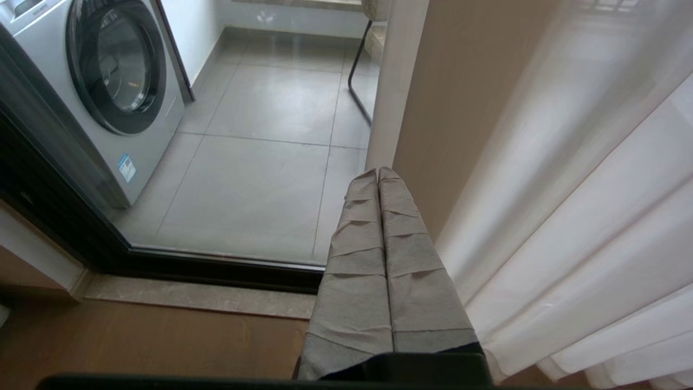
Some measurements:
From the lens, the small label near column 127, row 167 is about 116.9 centimeters away.
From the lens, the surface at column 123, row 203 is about 119.8 centimeters away.
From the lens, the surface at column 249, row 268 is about 108.9 centimeters away.
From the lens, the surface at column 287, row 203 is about 131.8 centimeters away.
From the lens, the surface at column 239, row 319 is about 106.0 centimeters away.
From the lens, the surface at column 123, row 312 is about 104.1 centimeters away.
